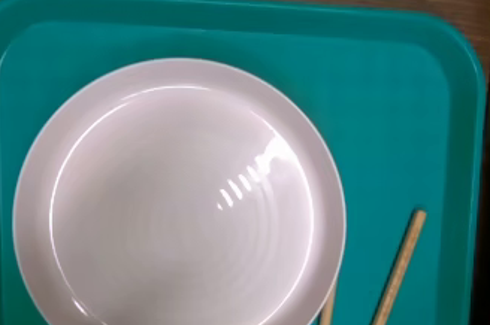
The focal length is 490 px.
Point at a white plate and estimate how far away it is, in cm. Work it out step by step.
Position in the image: (181, 207)
Opposite edges: (14, 221), (344, 221)
Apparent size = 344 − 14 = 330 px
True size ≈ 18.5 cm
Distance = focal length × true size / apparent size = 490 × 18.5 / 330 = 27.5 cm
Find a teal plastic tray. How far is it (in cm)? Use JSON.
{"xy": [377, 72], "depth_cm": 29.9}
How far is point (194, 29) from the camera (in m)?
0.284
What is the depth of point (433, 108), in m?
0.306
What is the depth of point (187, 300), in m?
0.294
